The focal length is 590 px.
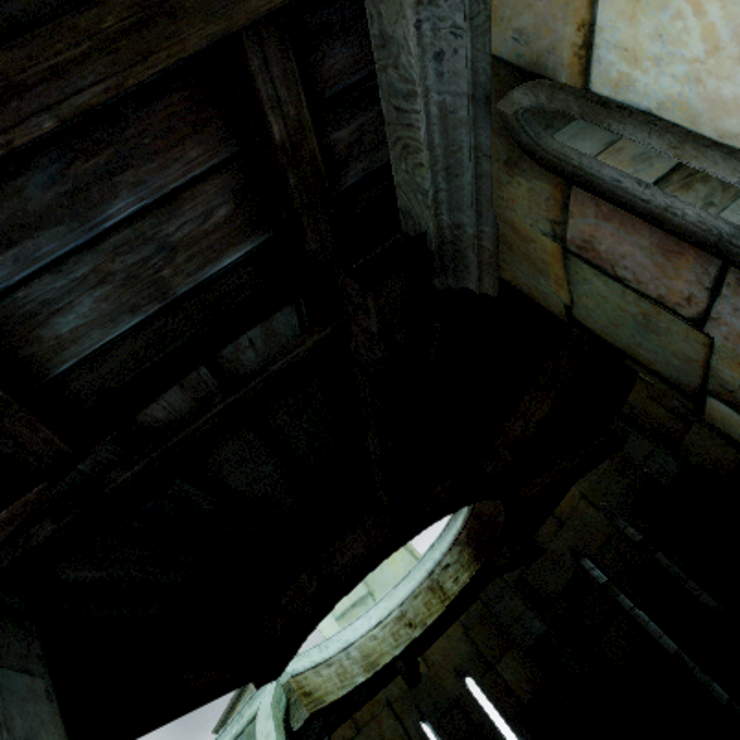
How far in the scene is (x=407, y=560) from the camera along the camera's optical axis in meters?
11.2

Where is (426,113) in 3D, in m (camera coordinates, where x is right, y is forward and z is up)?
(0.26, 2.61, 1.20)

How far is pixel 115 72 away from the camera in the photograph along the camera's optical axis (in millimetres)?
1679

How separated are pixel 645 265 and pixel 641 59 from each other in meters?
0.85

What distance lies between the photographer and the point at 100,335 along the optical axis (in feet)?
8.68

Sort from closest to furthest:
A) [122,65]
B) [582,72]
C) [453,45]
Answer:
[122,65], [582,72], [453,45]

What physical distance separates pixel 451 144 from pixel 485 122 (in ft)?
0.74

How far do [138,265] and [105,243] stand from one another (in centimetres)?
20

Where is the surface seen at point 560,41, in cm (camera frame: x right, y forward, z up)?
(67, 198, 116)

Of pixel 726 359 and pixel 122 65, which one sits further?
pixel 726 359

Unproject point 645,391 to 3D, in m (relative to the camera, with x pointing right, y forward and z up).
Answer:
(3.69, 8.38, -0.20)

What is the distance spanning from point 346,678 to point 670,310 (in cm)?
663

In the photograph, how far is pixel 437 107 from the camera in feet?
8.46

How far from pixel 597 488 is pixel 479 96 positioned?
327 inches

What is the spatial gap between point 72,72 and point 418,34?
1386mm

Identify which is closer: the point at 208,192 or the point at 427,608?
the point at 208,192

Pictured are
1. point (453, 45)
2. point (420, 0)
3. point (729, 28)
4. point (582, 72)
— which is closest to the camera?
point (729, 28)

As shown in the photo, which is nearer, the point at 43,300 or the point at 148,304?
the point at 43,300

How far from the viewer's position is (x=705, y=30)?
62.8 inches

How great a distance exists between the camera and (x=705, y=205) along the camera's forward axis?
202 centimetres

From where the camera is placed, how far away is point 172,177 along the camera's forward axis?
235 cm

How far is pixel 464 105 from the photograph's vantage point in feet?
8.32

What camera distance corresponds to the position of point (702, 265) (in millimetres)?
2177
